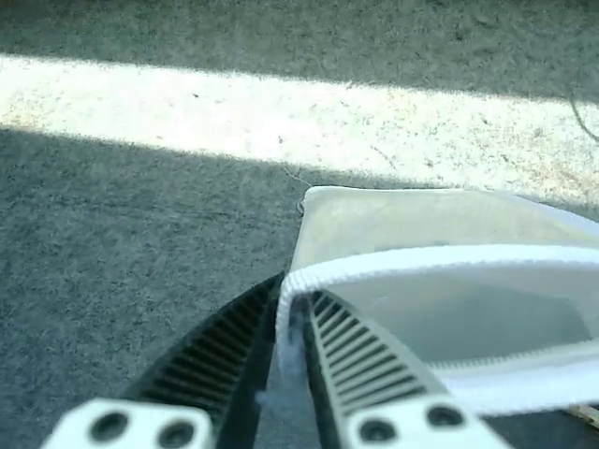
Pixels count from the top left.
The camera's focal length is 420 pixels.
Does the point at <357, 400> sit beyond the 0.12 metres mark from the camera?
No.
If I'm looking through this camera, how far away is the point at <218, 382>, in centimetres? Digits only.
9.0
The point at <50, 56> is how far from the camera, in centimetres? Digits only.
32.4
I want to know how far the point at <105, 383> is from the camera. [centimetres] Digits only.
29.3
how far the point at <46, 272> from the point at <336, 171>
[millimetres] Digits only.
220
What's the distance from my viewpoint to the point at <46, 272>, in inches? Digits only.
12.0
